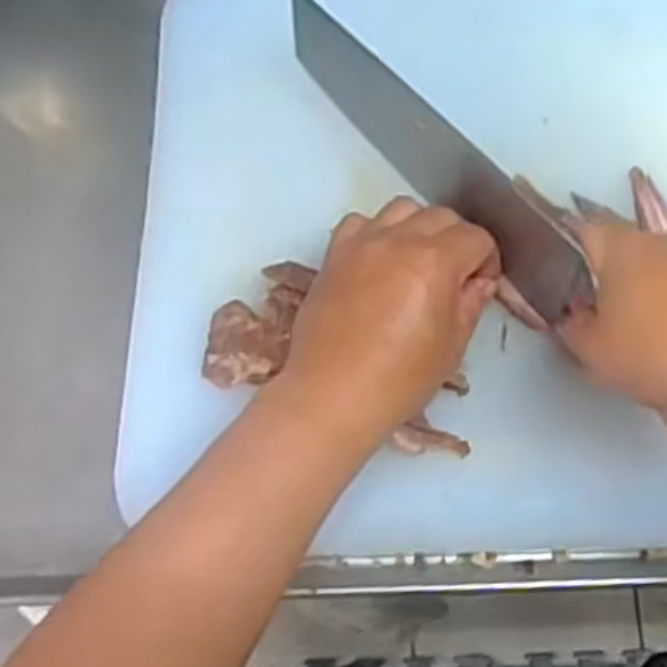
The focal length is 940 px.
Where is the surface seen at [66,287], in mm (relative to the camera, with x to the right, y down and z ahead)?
(-190, -35, 705)

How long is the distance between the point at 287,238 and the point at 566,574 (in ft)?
0.77

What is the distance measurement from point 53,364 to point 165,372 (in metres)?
0.21

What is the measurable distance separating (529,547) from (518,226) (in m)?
0.17

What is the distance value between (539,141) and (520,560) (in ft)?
0.76

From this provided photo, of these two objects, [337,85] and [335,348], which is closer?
[335,348]

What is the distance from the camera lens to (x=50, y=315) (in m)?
0.69

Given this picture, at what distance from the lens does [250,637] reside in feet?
1.22

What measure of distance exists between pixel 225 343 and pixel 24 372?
0.765 feet

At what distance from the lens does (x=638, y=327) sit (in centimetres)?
36.4

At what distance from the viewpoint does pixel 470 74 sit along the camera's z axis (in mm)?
539

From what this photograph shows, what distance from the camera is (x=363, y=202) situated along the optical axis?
1.668 feet

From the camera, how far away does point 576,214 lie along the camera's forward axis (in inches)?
20.01

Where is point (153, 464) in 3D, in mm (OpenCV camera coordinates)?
(-88, 64, 492)

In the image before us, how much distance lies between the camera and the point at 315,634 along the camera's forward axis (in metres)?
1.28

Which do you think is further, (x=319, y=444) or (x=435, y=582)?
(x=435, y=582)

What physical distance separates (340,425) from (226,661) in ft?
0.32

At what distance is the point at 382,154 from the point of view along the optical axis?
524 mm

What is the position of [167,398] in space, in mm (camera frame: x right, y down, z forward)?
(-84, 32, 506)

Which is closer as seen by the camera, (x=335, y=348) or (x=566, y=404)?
(x=335, y=348)

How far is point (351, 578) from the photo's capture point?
19.39 inches
